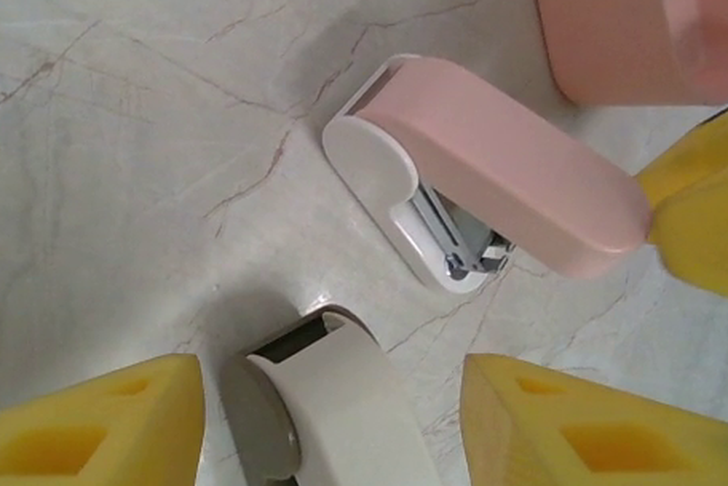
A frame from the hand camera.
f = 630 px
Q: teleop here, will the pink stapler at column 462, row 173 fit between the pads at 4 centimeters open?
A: no
